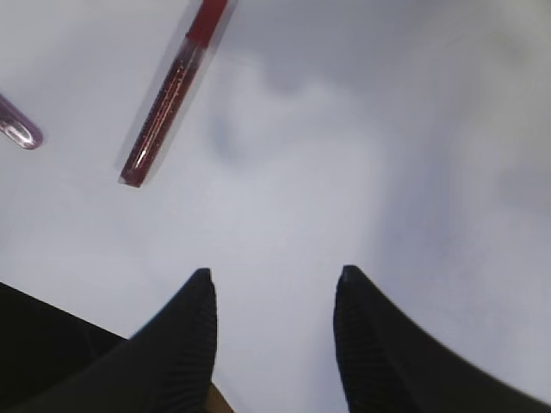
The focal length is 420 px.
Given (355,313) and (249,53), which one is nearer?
(355,313)

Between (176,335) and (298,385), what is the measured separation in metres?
0.262

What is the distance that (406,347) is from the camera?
3.06 inches

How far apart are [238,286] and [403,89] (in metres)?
0.168

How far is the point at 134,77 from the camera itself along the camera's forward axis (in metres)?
0.258

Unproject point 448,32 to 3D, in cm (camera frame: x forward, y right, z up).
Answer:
(24.5, 9.9, 9.1)

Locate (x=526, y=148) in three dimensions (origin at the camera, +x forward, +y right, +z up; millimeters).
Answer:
(261, 152, 25)

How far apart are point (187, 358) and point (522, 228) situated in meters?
0.259

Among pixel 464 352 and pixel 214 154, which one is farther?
pixel 464 352

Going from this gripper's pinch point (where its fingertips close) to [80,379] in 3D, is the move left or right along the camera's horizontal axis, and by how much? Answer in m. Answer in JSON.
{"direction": "left", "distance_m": 0.030}

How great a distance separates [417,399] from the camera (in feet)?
0.202

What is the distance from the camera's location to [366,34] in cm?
24.7

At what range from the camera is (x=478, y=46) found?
0.246m

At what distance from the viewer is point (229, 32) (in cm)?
25.0

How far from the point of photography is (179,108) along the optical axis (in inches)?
10.34

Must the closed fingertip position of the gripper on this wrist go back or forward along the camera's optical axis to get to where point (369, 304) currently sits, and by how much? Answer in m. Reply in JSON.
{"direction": "back", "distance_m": 0.027}

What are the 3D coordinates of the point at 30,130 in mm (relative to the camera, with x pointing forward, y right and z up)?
(267, -155, 37)

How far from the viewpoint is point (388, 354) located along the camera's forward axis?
7.6 centimetres

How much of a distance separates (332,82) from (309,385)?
0.218m

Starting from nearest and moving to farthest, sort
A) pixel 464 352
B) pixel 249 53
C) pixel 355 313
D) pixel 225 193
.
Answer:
1. pixel 355 313
2. pixel 249 53
3. pixel 225 193
4. pixel 464 352

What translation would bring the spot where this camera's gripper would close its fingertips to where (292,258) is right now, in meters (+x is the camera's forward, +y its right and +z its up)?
(0.166, 0.011, -0.021)

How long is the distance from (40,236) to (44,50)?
122 millimetres

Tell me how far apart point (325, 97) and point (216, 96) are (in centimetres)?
6.6

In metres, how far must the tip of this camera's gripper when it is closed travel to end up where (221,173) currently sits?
0.160

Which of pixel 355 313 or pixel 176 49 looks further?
pixel 176 49

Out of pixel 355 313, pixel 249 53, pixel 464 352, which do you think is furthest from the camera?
pixel 464 352

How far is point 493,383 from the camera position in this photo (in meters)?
0.067
